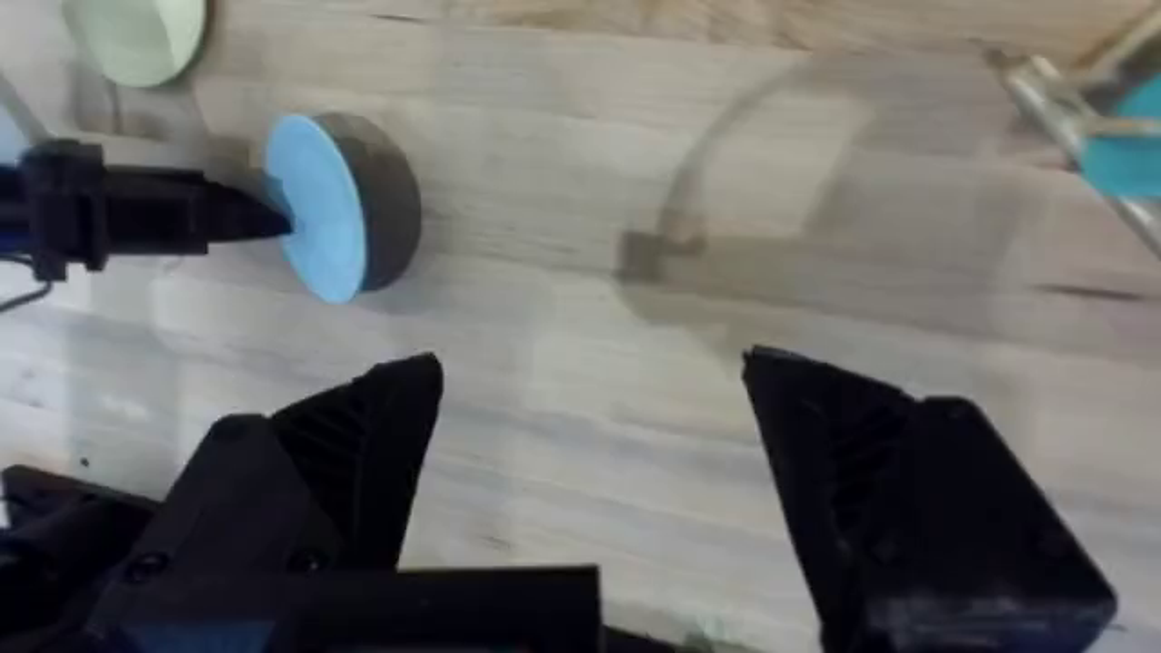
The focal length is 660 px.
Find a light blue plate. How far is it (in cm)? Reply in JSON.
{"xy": [309, 171], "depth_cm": 40.2}
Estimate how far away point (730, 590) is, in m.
0.432
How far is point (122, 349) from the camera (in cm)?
50.7
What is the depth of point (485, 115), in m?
0.394
